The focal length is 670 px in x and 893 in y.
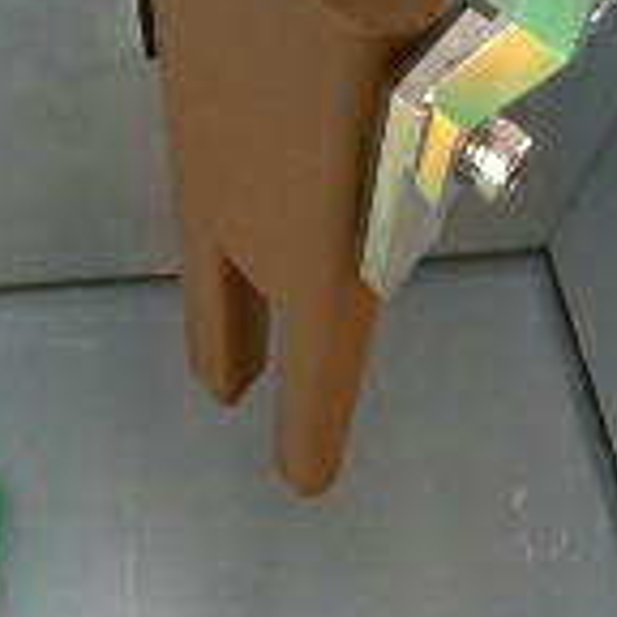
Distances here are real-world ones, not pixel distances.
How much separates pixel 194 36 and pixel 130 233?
9.70 inches

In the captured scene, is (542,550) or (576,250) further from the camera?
(576,250)

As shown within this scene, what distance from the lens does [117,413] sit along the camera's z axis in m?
0.35

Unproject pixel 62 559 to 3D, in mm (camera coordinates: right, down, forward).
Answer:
(-118, 90, 315)

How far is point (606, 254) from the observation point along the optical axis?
39.3cm

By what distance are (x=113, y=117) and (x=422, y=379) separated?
201 mm

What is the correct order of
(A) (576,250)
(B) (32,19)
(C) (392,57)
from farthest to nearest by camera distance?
(A) (576,250)
(B) (32,19)
(C) (392,57)

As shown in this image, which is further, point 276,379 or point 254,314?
point 276,379

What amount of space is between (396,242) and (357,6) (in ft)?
0.11

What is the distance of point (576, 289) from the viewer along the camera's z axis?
1.311 ft

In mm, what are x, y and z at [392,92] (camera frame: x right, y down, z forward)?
(13, -25, 103)

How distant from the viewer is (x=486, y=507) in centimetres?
35.4

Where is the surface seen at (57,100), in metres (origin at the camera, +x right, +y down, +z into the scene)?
(-0.135, -0.084, 0.343)

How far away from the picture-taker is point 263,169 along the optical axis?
0.14 meters

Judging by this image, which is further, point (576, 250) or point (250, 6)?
point (576, 250)

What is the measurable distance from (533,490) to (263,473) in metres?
0.14

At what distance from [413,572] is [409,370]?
0.08m

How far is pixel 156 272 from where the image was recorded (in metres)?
0.37

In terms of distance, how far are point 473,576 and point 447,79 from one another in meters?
0.28

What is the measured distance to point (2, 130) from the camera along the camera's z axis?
341 mm

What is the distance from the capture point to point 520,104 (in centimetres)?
39.3

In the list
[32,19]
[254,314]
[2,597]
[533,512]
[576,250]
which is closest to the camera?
[254,314]

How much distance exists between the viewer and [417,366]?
0.38 meters
